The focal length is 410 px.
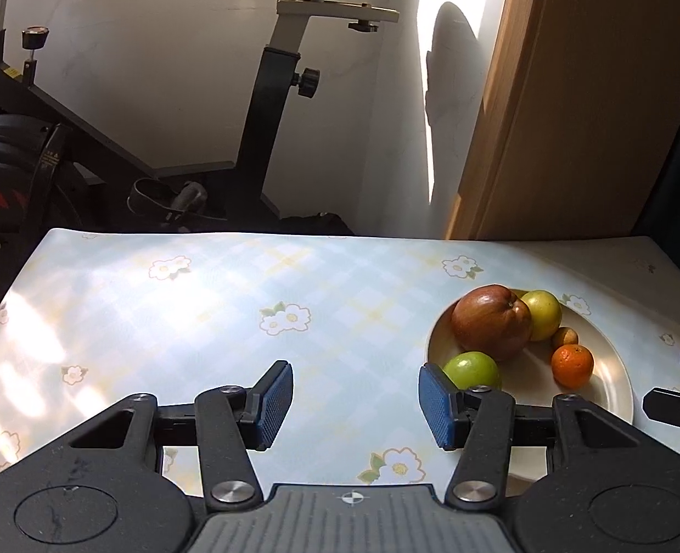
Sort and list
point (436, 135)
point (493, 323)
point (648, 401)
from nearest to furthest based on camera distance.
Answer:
1. point (648, 401)
2. point (493, 323)
3. point (436, 135)

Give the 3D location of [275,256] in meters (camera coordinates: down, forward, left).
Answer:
(-0.021, 0.418, 0.066)

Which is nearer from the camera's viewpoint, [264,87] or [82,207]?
[264,87]

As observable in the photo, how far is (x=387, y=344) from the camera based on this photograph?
34.5 centimetres

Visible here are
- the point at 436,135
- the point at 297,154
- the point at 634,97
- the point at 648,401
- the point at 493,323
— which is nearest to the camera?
the point at 648,401

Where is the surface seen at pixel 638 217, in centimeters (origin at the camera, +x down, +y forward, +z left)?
(-9.5, 53.1, -48.2)

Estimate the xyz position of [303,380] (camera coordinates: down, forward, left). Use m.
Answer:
(0.080, 0.309, 0.029)

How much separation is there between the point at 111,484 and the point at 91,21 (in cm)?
104.1

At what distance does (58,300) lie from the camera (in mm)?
338

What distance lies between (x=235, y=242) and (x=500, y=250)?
30.7 cm

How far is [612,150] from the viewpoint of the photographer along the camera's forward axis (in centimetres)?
43.2

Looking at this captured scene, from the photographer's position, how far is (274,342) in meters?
0.335

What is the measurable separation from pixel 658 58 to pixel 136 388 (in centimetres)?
66.4

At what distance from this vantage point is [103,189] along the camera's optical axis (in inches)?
27.95

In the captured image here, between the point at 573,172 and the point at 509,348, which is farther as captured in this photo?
the point at 573,172

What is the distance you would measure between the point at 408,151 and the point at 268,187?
1.479 ft

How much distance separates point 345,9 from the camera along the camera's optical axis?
0.560m

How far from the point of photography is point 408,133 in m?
0.736

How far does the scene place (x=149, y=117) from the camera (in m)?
0.876

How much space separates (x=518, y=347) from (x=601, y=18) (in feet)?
1.196

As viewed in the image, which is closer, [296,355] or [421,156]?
[296,355]

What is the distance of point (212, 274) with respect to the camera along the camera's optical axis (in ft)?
1.277

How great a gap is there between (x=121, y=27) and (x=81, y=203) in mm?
425
